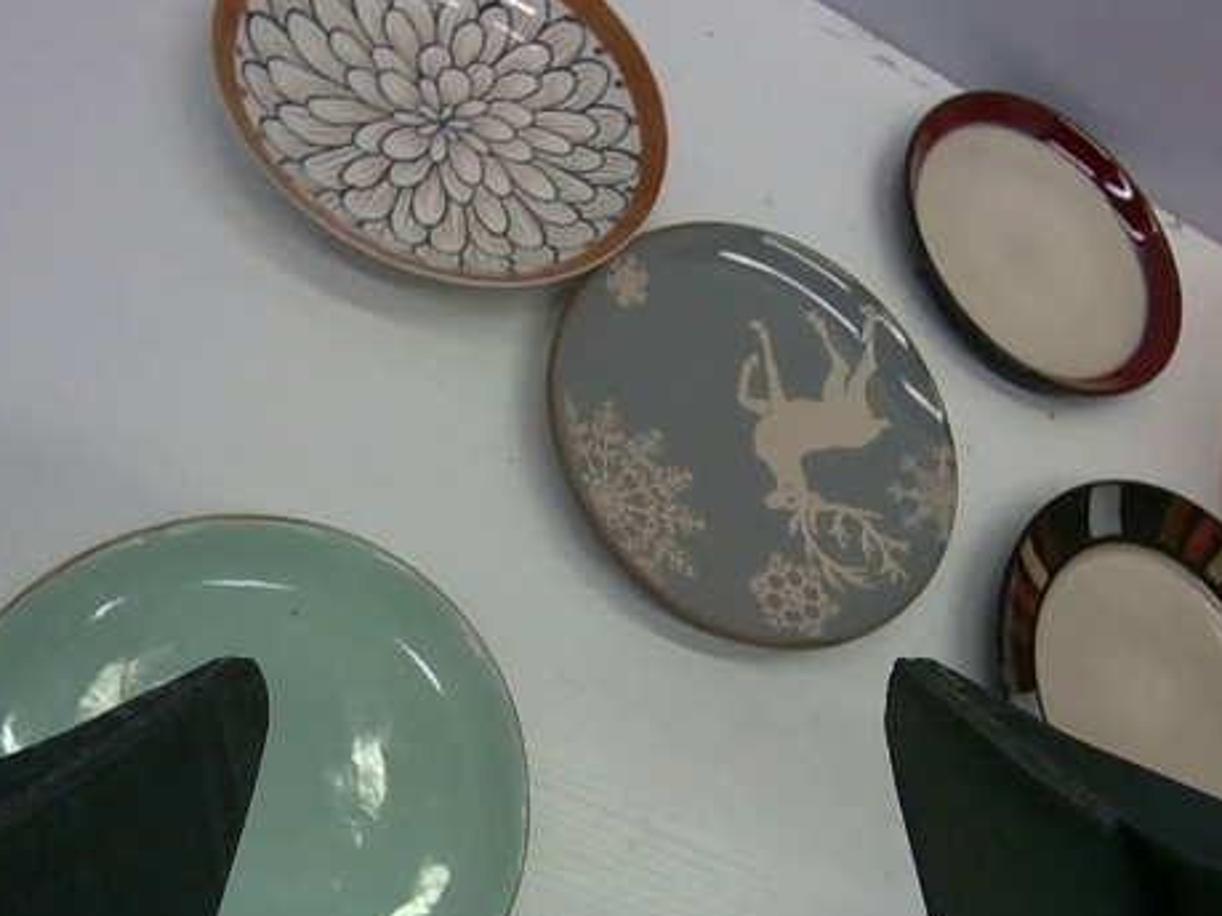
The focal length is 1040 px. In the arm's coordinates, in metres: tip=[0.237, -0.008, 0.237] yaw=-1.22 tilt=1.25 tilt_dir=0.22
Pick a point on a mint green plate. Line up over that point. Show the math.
Mint green plate: pixel (379, 864)
Where the gripper would land: (349, 828)
Gap right in the picture ≈ 0.011 m
Gap up in the picture ≈ -0.013 m
Picture right, in the arm's axes = (cos(yaw), sin(yaw)) = (cos(-1.22), sin(-1.22)) = (0.344, -0.939)
Picture up, in the arm's axes = (-sin(yaw), cos(yaw)) = (0.939, 0.344)
Move = gap right * picture right + gap up * picture up = 0.011 * (0.344, -0.939) + (-0.013) * (0.939, 0.344) = (-0.008, -0.015) m
New position = tip + move = (0.237, -0.008) + (-0.008, -0.015) = (0.229, -0.023) m
Distance to move = sqrt((-0.008)^2 + (-0.015)^2) = 0.017 m
Lined up already (within 0.02 m)? 0.017 < 0.02, so yes
